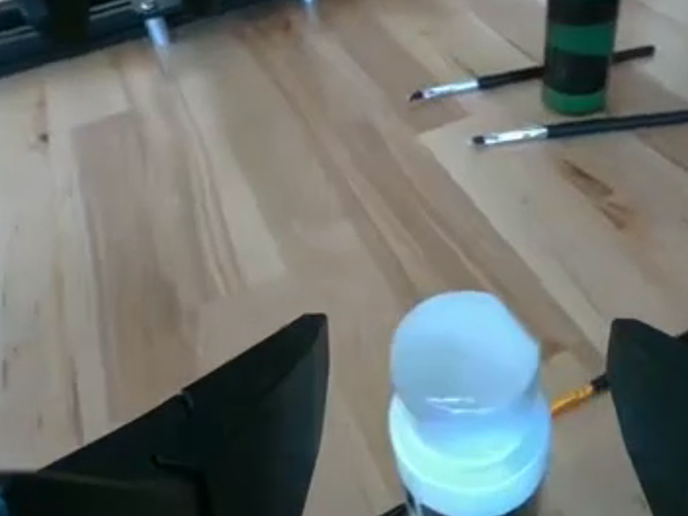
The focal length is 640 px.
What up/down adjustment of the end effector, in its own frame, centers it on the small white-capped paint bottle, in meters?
Down: 0.007m
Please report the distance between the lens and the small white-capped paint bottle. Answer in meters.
About 0.107m
